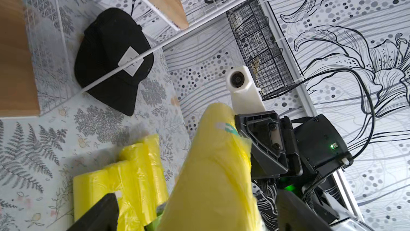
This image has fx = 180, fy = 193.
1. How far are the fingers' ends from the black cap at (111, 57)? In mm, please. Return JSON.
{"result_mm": 370}
